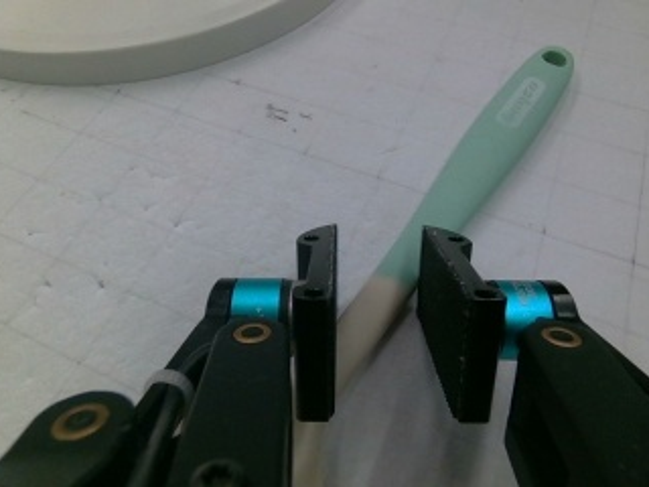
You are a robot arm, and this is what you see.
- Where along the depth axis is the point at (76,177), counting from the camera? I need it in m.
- 0.133 m
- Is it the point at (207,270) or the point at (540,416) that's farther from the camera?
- the point at (207,270)
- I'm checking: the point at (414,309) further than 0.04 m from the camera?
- yes
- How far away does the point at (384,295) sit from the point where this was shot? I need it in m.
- 0.094 m
